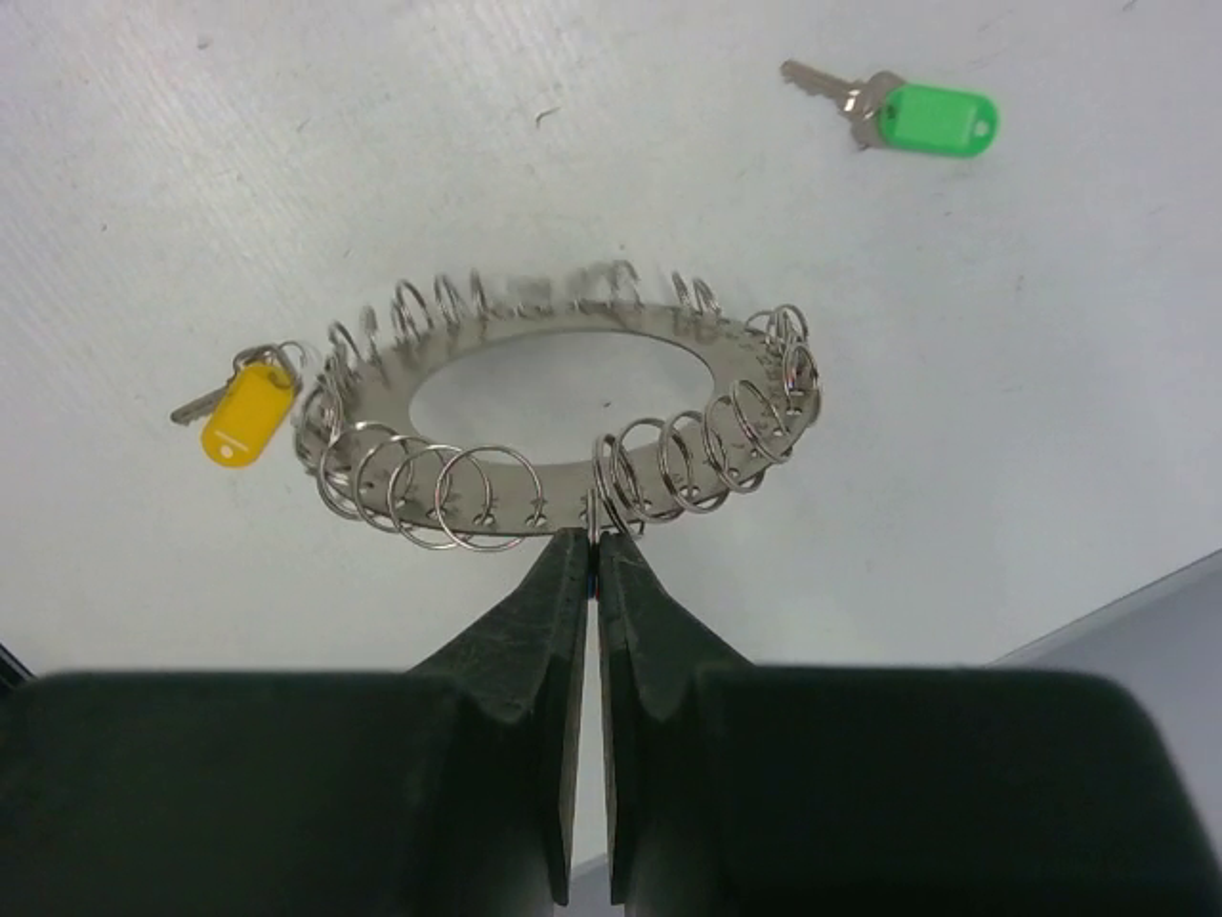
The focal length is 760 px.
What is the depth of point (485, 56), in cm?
26.2
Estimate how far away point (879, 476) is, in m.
0.336
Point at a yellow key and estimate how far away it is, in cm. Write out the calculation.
Position in the image: (256, 402)
Edge pixels: (223, 398), (274, 432)
Size in the image = √((274 − 223)² + (432 − 398)²) = 61 px
Physical size ≈ 2.3 cm
Depth = focal length × physical size / size in the image = 760 × 2.3 / 61 = 28.7 cm
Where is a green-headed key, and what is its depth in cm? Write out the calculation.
Position in the image: (892, 113)
Edge pixels: (883, 146), (892, 72)
Size in the image = √((892 − 883)² + (146 − 72)²) = 75 px
Physical size ≈ 2.6 cm
Depth = focal length × physical size / size in the image = 760 × 2.6 / 75 = 26.3 cm
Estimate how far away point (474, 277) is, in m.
0.288
